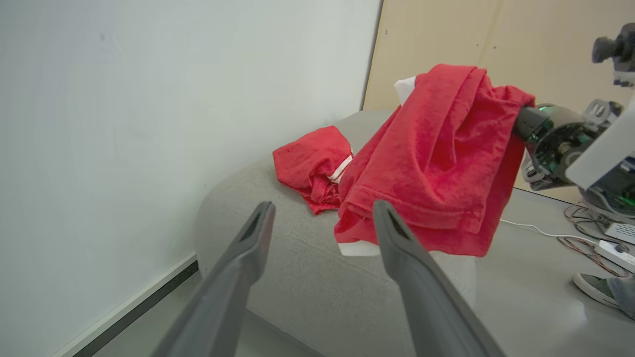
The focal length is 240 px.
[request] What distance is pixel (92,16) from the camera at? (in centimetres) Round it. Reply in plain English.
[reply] It's 34 cm away.
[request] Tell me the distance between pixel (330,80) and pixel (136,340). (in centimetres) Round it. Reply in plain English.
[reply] Around 111 cm.
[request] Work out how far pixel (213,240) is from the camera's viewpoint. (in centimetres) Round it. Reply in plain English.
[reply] 49 cm, roughly.
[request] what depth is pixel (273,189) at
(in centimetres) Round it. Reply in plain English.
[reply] Somewhere near 50 cm.
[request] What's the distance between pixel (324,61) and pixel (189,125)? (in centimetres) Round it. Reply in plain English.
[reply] I'd say 66 cm.
